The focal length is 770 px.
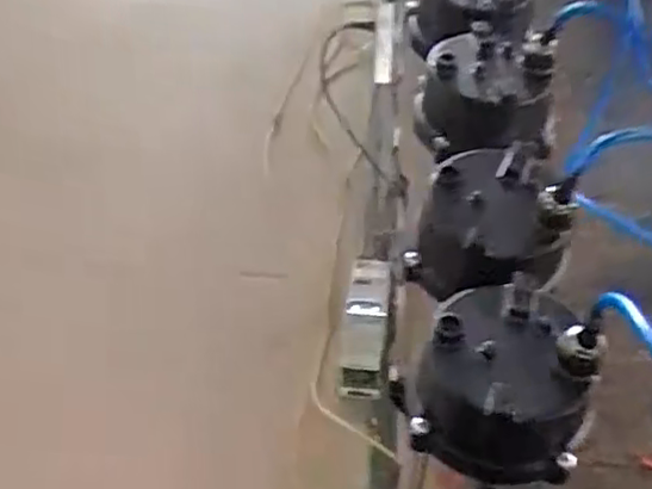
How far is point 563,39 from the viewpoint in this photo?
664mm

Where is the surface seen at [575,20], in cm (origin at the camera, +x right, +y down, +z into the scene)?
(20.6, -18.3, 65.3)

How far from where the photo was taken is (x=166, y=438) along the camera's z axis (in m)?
1.72

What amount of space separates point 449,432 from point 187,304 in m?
1.46

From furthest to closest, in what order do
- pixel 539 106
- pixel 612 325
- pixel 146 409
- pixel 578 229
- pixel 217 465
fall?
pixel 146 409 → pixel 217 465 → pixel 578 229 → pixel 612 325 → pixel 539 106

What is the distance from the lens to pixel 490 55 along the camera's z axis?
27.80 inches

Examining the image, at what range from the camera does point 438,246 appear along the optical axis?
58.5 cm

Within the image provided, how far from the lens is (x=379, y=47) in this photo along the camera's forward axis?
1.64 meters

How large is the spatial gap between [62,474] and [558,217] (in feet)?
4.85

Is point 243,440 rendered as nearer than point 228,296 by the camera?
Yes

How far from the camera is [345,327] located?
5.408 feet

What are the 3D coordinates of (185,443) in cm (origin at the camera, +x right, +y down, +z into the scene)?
(-31.3, 44.1, 169.3)

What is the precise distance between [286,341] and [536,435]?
137.0cm

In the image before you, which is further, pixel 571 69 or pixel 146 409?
pixel 146 409

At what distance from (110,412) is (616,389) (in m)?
1.32

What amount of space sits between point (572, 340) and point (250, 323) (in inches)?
55.90

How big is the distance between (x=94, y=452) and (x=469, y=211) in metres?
1.41

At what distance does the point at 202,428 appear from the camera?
1.72 meters

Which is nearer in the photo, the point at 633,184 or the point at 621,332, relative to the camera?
the point at 621,332

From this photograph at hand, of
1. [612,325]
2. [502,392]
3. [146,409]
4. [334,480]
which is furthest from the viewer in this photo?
[146,409]

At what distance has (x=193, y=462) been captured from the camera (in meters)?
1.64

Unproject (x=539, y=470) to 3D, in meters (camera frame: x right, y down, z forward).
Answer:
(0.137, 0.145, 0.479)

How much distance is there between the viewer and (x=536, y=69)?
680 mm
